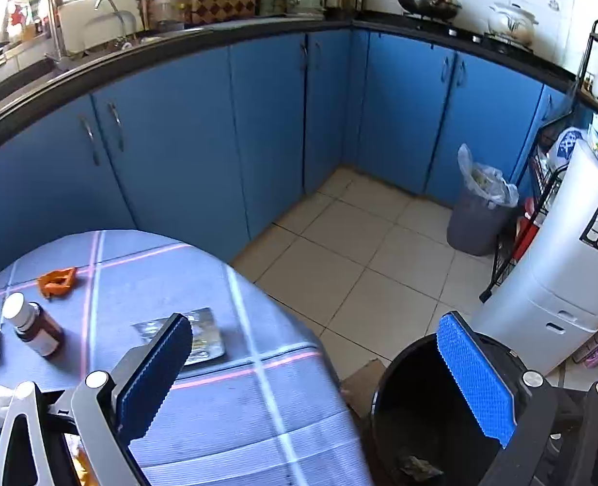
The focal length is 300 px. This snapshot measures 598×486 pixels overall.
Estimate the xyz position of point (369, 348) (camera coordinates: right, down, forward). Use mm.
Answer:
(213, 326, 869)

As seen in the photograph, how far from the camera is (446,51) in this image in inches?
34.59

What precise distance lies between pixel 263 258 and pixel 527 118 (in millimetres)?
1195

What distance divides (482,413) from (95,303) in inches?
13.40

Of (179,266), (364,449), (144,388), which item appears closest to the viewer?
(144,388)

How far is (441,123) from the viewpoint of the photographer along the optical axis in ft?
3.58

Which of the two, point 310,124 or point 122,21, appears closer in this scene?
point 122,21

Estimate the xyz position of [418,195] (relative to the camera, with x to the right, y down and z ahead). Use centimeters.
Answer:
(60.2, -23.9, 141.1)

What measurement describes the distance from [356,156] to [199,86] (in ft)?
3.24

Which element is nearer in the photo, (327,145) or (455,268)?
(455,268)

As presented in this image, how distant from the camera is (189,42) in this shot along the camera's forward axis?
53.0cm

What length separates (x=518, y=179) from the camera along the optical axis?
96.4 centimetres

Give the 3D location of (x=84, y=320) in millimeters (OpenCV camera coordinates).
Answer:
(-229, 83, 250)

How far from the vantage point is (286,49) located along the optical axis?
2.615 feet

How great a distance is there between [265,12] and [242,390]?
158.2cm

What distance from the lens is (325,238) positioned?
47.13 inches

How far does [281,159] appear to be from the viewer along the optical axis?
106.2 cm

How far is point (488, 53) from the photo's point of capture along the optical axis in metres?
0.80

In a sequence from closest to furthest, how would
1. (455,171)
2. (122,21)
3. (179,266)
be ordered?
1. (179,266)
2. (122,21)
3. (455,171)

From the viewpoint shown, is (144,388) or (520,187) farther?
(520,187)

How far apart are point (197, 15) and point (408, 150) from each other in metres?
1.08

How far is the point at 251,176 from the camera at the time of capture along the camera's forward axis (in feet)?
3.15

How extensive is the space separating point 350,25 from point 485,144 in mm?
761
